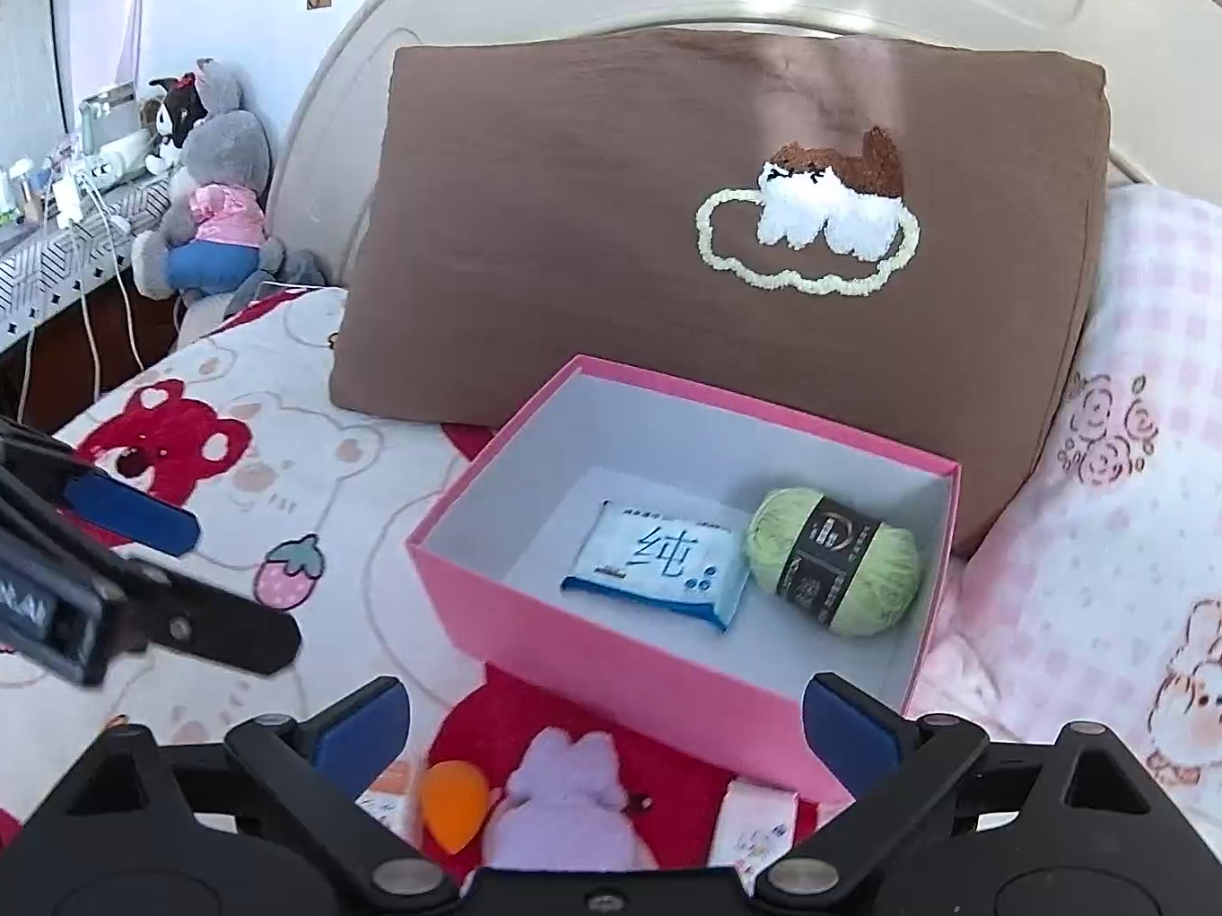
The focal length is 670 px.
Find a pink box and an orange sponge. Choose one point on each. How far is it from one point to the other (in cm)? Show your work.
Pink box: at (613, 676), depth ≈ 35.5 cm
Orange sponge: at (453, 801), depth ≈ 34.9 cm
Gap across the image ≈ 11.6 cm
Depth gap = 35.5 - 34.9 = 0.6 cm
Total distance = sqrt(gap across the image^2 + depth gap^2) = sqrt(11.6^2 + 0.6^2) = 11.6 cm
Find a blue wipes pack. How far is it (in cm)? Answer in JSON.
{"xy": [658, 562], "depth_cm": 46.4}
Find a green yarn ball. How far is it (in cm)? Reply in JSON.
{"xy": [837, 562], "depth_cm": 39.5}
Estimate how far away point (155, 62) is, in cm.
101.9
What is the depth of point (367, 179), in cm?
78.9
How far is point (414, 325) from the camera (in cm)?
55.1
